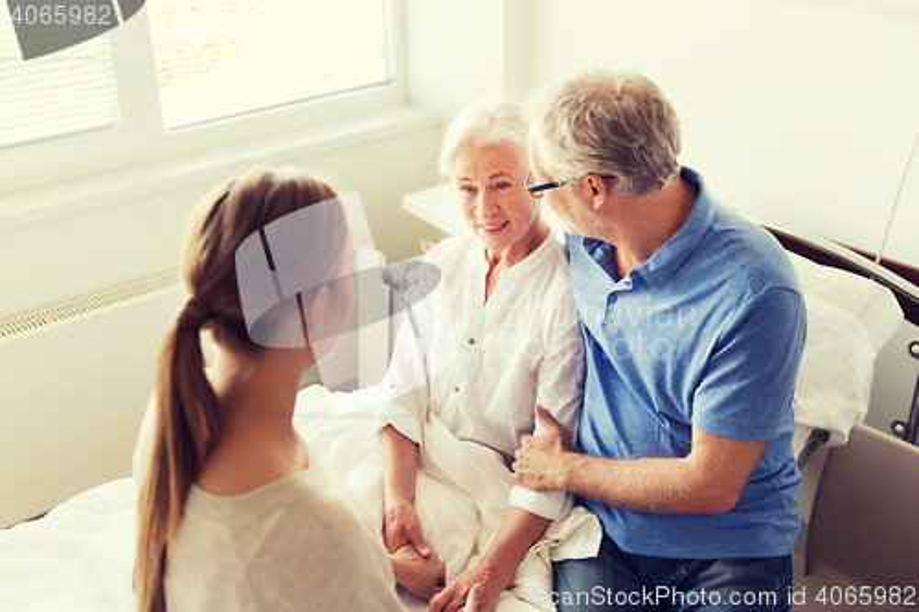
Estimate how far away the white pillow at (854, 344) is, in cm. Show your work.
Endpoints: (790, 252), (796, 455)
Physical size ≈ 40.0 cm
Apparent size = √((796 - 790)² + (455 - 252)²) = 203 px
Focal length ≈ 770 px
Depth = focal length × physical size / apparent size = 770 × 40.0 / 203 = 151.7 cm
